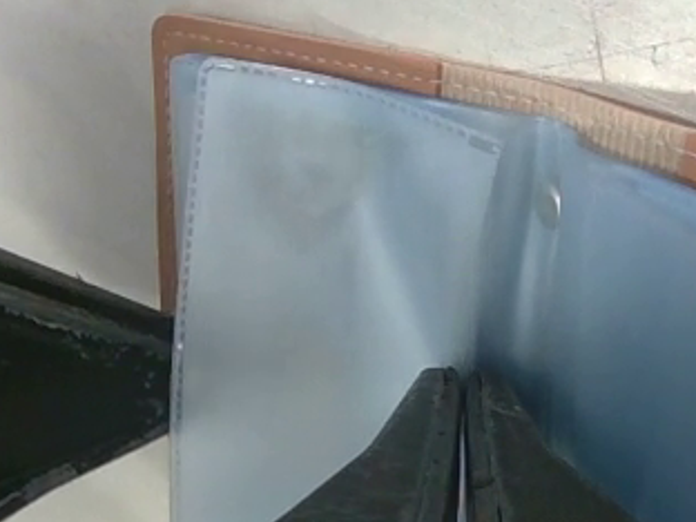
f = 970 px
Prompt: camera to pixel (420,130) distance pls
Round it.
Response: 6 inches

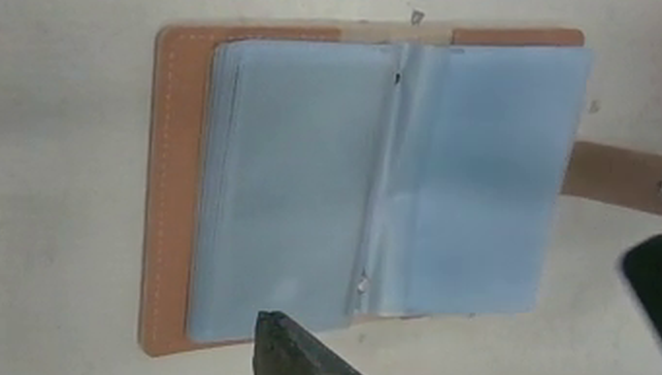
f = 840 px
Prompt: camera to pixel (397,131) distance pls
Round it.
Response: 11 inches

